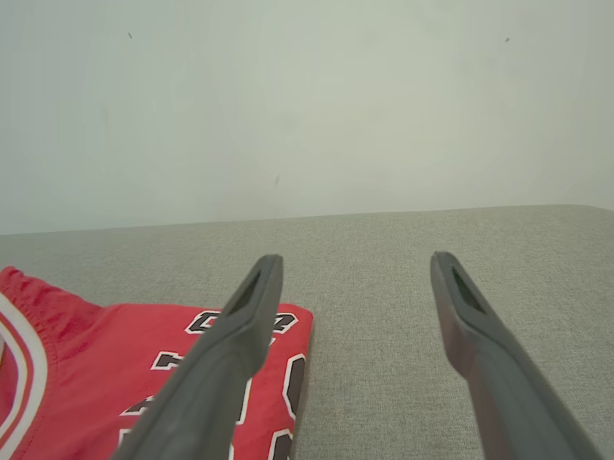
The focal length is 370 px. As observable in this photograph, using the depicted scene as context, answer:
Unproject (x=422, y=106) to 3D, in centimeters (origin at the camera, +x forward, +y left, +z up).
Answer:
(58.7, -18.5, 19.8)

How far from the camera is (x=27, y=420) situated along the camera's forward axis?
0.707 feet

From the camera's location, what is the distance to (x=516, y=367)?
0.066 m

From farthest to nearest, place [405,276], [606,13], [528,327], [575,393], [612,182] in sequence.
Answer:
1. [612,182]
2. [606,13]
3. [405,276]
4. [528,327]
5. [575,393]

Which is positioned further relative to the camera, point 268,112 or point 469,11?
point 268,112

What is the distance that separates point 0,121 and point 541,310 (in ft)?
2.857

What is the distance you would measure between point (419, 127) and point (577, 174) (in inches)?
11.38

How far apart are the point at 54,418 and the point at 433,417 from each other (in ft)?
0.693

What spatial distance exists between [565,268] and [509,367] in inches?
12.45

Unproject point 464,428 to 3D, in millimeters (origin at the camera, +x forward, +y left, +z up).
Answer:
(196, -90, -115)

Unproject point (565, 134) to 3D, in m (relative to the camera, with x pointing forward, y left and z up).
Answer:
(0.559, -0.424, 0.161)

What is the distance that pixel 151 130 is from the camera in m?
0.679

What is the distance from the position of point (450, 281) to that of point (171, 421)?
0.230 feet

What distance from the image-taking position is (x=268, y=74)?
61.1 cm

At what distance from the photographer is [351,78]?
23.23 inches

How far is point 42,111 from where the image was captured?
27.50 inches

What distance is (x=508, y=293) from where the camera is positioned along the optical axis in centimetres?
28.7

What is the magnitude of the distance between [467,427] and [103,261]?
0.400 meters

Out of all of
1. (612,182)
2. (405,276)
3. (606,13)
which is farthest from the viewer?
(612,182)

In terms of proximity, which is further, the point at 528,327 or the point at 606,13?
the point at 606,13

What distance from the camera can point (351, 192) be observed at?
662 mm

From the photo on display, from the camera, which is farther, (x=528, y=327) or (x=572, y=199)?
(x=572, y=199)

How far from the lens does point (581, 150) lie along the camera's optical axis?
1.850 ft
